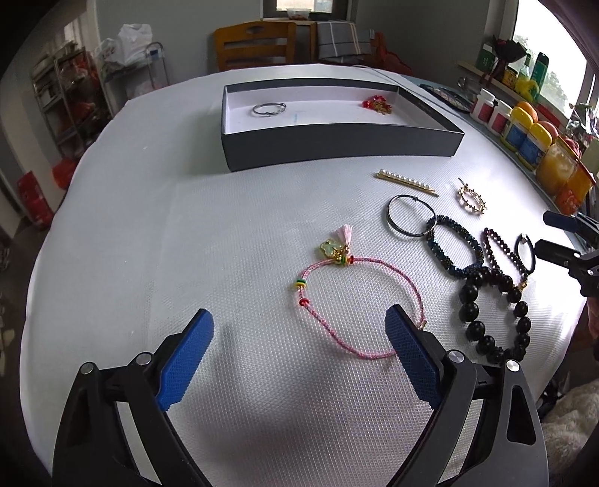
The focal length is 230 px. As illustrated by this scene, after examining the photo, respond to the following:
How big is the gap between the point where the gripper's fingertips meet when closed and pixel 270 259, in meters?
0.04

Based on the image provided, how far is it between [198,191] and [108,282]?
115 millimetres

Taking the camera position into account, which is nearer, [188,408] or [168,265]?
[188,408]

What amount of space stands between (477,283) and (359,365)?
111mm

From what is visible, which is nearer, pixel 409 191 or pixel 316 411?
pixel 316 411

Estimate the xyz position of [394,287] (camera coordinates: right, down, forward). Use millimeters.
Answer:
(64, 27, 146)

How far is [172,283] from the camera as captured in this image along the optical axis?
0.14 m

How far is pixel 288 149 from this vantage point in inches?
7.91

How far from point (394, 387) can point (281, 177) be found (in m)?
0.19

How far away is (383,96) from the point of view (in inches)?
12.77

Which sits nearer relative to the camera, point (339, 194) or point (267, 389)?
point (267, 389)

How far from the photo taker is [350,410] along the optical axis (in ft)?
0.34

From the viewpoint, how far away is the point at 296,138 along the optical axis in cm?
19.3

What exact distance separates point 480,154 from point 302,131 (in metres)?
0.32

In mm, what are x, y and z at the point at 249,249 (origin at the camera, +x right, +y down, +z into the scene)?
(-35, 1, 160)

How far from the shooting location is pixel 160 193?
0.625ft

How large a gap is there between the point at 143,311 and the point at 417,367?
0.537 feet

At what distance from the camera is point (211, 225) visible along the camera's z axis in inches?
6.70

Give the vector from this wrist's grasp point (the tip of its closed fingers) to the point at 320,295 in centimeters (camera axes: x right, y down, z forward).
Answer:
(1.3, -0.5, 1.2)

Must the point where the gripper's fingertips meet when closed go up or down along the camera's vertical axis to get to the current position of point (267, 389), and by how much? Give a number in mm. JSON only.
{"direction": "down", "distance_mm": 44}

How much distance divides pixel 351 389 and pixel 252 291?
3.34 inches

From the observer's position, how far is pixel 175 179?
20.2cm

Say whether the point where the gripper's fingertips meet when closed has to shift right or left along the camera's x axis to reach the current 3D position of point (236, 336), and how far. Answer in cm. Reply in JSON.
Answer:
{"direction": "left", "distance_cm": 3.7}

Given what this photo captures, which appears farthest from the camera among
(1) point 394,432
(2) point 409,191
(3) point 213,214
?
(2) point 409,191

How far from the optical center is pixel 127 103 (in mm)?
387

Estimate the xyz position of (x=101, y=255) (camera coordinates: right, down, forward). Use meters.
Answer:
(-0.177, 0.007, 0.150)

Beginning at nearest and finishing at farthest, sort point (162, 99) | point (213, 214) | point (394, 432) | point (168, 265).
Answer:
1. point (394, 432)
2. point (168, 265)
3. point (213, 214)
4. point (162, 99)
